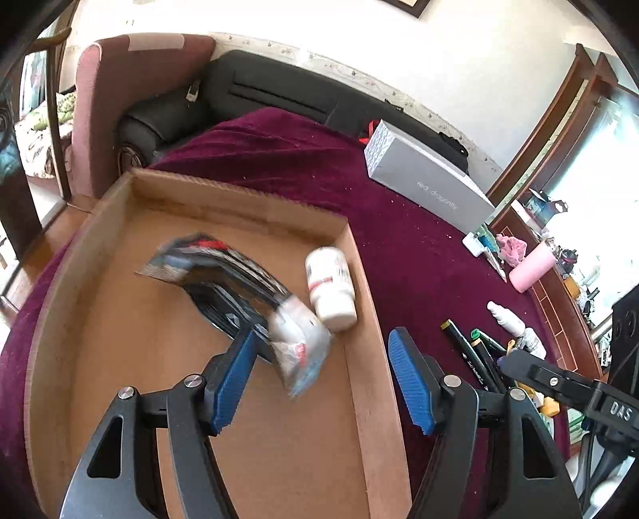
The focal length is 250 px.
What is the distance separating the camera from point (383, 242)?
1.021ft

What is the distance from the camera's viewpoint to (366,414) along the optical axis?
0.142 m

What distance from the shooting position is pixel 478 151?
139.5cm

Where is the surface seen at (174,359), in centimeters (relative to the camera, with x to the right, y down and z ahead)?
(-8.8, 5.4, 12.3)

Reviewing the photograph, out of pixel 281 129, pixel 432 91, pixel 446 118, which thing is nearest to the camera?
pixel 281 129

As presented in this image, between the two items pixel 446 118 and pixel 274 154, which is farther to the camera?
pixel 446 118

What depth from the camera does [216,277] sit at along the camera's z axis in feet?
0.440

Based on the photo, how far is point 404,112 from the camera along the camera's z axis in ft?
4.270

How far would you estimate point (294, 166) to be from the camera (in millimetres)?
331

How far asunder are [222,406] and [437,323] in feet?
0.839

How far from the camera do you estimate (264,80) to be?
1.046m

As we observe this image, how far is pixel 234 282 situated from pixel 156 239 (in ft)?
0.306

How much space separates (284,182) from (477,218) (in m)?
0.423

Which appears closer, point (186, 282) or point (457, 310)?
point (186, 282)

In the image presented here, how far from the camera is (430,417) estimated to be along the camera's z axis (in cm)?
6.0

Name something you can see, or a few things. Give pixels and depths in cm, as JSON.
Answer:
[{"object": "cardboard tray", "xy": [360, 359], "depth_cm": 16.4}]

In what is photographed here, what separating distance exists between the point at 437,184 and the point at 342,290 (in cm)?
36.8

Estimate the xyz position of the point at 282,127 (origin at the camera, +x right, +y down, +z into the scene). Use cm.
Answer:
(-7.8, -29.4, 43.8)
